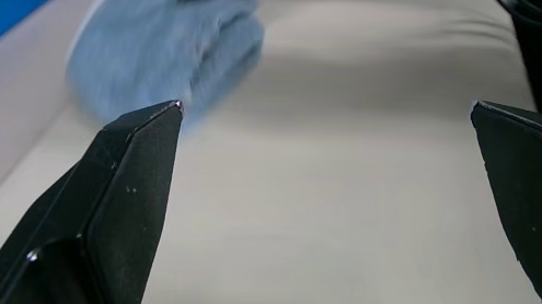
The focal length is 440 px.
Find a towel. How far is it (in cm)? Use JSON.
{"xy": [150, 48], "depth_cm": 34.1}
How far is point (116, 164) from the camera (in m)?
0.068
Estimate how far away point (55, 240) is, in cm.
5.7
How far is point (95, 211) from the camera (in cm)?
6.1
